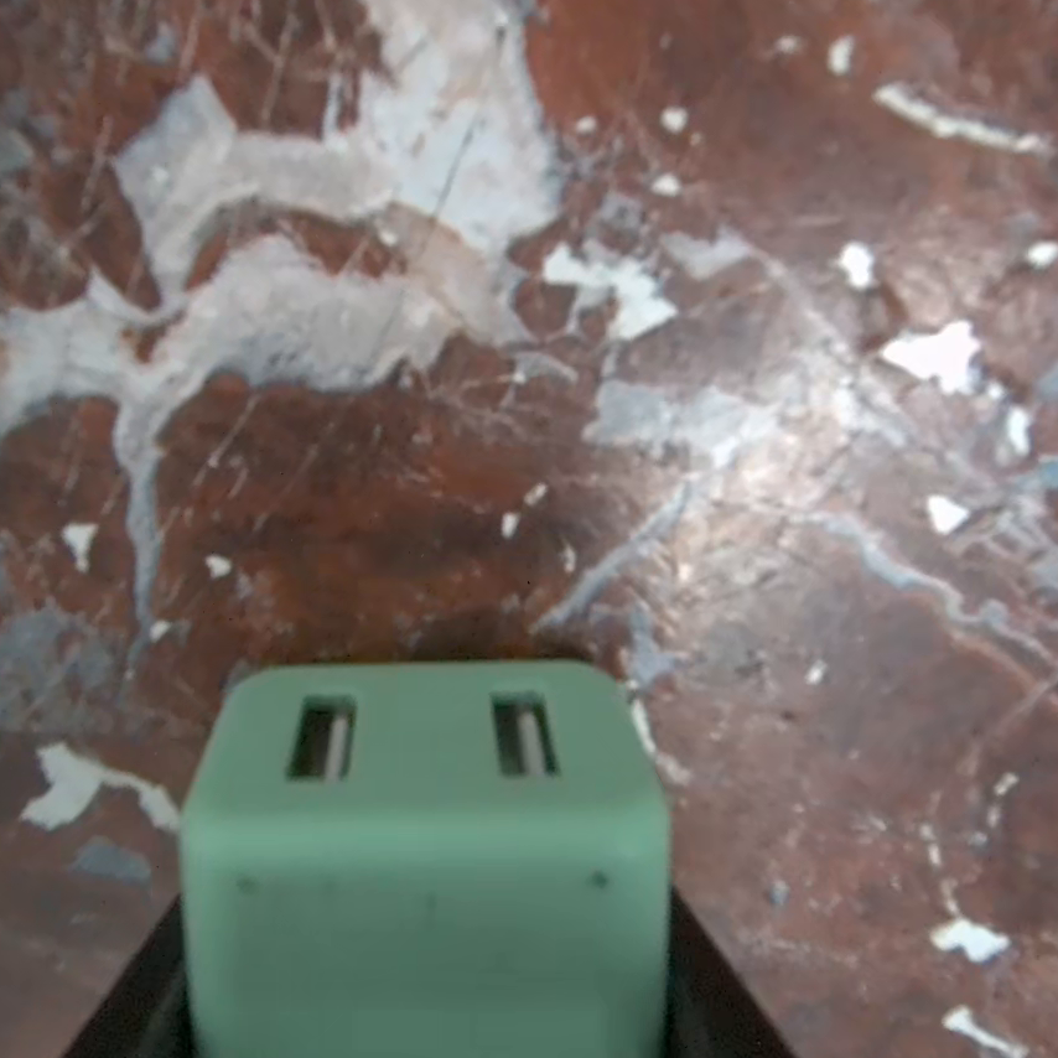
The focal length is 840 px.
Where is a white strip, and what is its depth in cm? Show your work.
Position in the image: (953, 126)
Endpoints: (875, 95), (1038, 154)
Apparent span = sqrt((1038 - 875)^2 + (154 - 95)^2) = 173 px
Actual span ≈ 1.6 cm
Depth = focal length * actual span / apparent span = 840 * 1.6 / 173 = 7.8 cm
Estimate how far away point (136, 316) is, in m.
0.078
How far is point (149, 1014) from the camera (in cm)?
7.1
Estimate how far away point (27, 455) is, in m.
0.082
